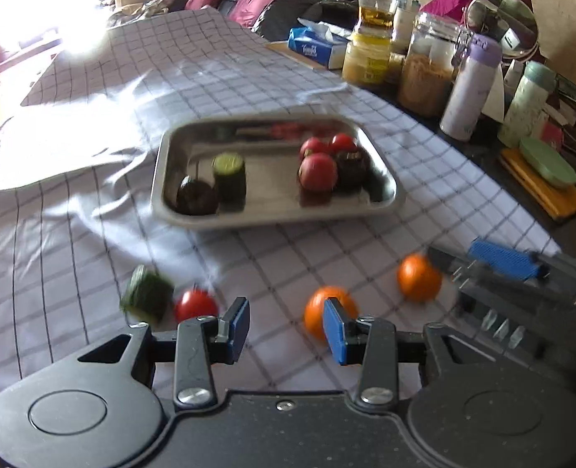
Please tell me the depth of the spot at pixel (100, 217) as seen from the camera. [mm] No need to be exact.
287 millimeters
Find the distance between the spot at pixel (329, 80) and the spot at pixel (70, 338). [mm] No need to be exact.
583 millimeters
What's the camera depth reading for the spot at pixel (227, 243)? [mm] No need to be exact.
281 millimeters
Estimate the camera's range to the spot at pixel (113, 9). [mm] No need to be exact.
2530 millimeters
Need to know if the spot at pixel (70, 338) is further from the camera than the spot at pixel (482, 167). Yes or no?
no
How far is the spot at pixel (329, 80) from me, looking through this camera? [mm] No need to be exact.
551 millimeters
